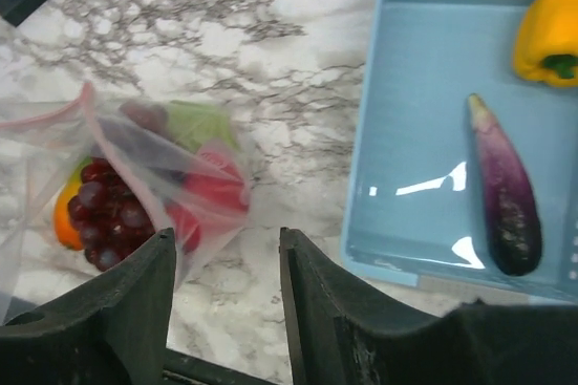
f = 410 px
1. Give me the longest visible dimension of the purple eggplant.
5.5 in.
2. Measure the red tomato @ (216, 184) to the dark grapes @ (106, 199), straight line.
3.2 in.
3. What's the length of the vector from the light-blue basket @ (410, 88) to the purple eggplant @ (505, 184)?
5.1 in.
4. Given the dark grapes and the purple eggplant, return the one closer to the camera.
The dark grapes.
